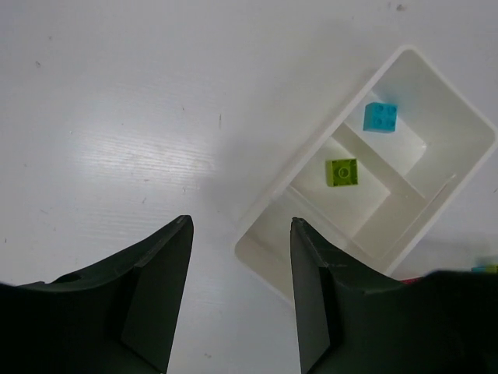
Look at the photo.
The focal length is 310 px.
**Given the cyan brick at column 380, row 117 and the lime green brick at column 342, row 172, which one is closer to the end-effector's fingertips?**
the lime green brick

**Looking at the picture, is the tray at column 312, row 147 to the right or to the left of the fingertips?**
right

